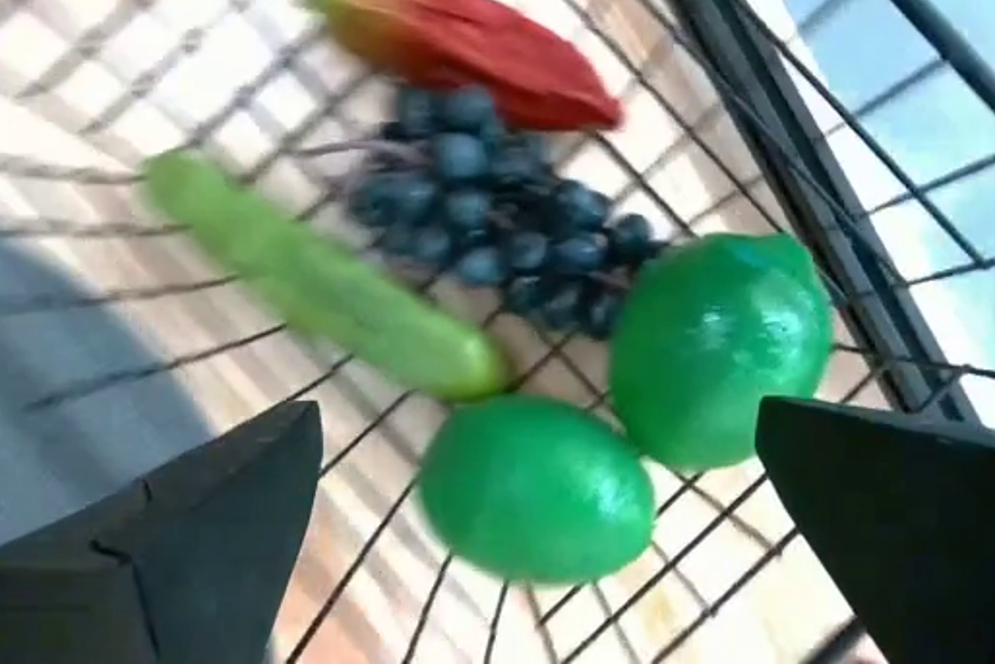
[request] Depth reading at the red chilli at (482,55) in centimeters?
[reply] 22.4 centimeters
[request] How wide does the cucumber at (328,285) measure in centimeters?
[reply] 3.6 centimeters
[request] How much does the cucumber at (328,285) measure along its longest side in centimeters?
[reply] 16.0 centimeters
[request] Estimate the camera's range to the cucumber at (328,285). [centimeters]
[reply] 22.7 centimeters
